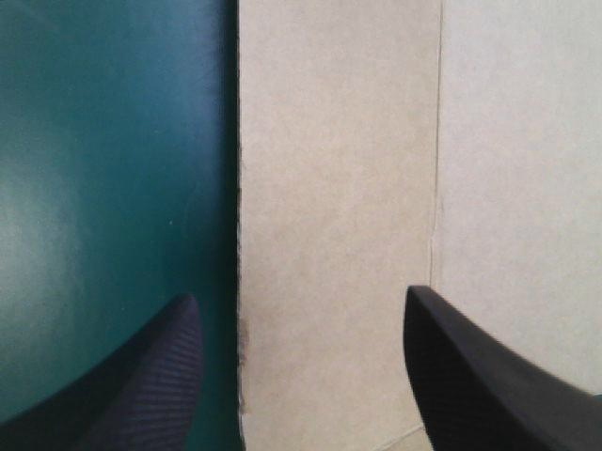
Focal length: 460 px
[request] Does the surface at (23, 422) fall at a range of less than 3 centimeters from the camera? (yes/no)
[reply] no
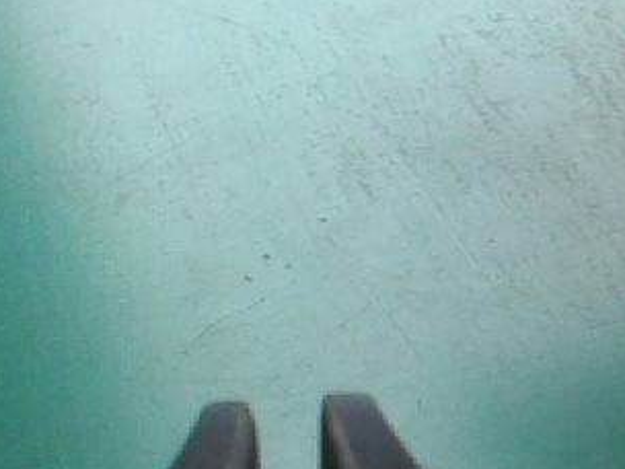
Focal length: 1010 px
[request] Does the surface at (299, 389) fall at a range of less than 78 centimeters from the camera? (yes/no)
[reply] yes
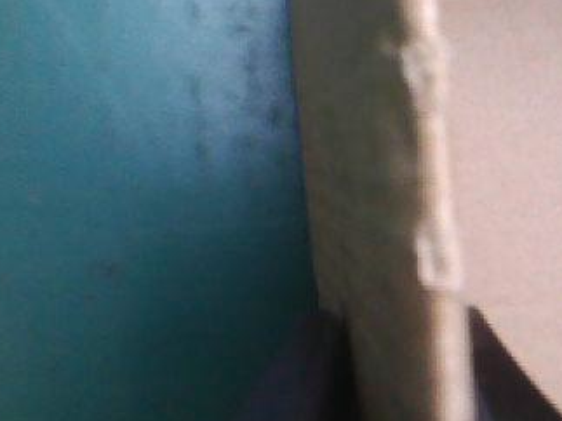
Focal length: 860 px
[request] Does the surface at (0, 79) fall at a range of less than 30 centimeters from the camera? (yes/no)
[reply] yes
